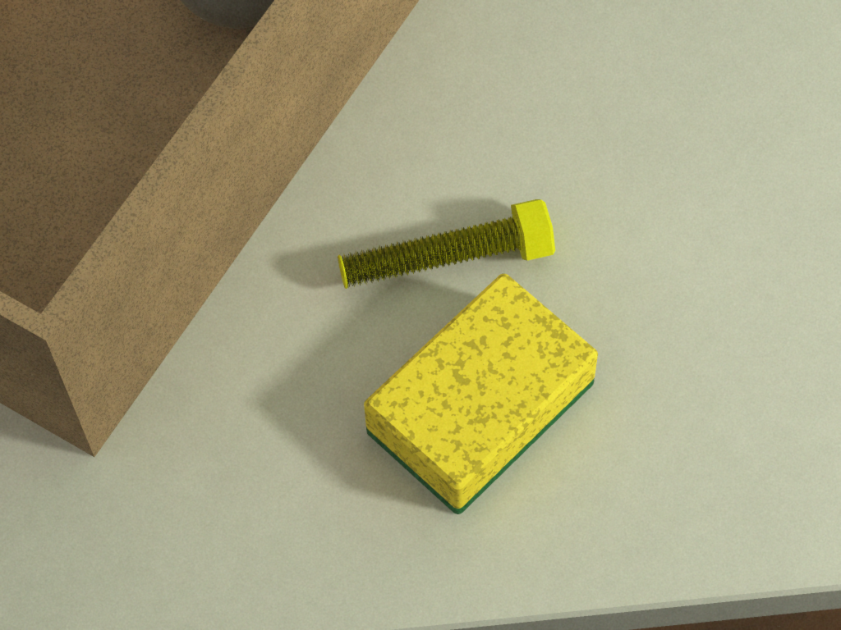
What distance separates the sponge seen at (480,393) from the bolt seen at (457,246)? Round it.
8 cm
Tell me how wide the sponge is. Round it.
6 cm
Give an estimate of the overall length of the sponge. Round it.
9 cm
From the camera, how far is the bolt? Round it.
94 cm
